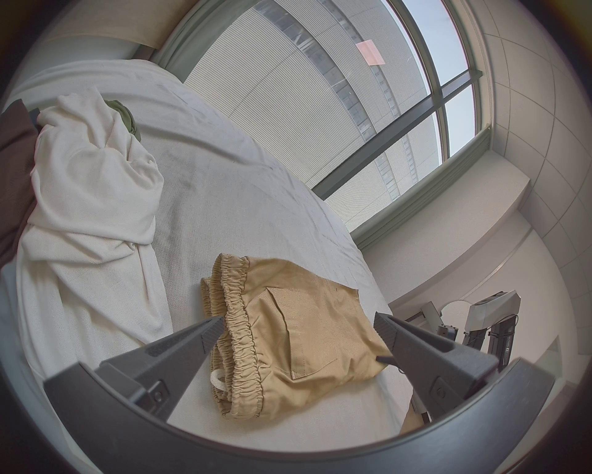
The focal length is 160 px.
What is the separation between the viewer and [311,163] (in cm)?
126.4

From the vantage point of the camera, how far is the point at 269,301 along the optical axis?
17.9 centimetres

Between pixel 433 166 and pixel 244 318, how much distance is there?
2370 millimetres

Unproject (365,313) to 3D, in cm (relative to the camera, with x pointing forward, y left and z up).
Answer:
(50.9, -25.1, -27.1)

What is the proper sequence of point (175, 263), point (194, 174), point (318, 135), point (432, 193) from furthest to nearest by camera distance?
point (432, 193)
point (318, 135)
point (194, 174)
point (175, 263)

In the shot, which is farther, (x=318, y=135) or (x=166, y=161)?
(x=318, y=135)

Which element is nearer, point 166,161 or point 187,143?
point 166,161

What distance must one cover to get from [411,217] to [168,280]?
2344 millimetres

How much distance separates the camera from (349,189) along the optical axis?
1.46 meters

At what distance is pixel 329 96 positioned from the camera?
2.965 ft

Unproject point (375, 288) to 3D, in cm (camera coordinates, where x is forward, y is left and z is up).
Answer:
(93.9, -51.5, -32.5)

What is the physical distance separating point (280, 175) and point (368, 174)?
102.5cm

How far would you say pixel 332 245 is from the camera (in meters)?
0.70

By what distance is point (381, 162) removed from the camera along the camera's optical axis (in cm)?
131.7

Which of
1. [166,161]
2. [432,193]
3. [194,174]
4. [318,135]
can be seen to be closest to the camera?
[166,161]

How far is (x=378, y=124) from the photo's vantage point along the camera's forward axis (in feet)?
3.70

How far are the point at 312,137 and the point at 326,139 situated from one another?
127 millimetres

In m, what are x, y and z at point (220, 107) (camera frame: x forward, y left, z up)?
(0.778, 0.476, 0.823)

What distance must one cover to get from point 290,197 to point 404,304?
7.809 ft

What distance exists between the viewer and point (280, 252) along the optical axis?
348 millimetres

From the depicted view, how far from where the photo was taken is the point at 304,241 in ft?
1.61

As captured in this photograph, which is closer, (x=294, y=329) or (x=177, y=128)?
(x=294, y=329)

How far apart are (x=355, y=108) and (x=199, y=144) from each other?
1248mm
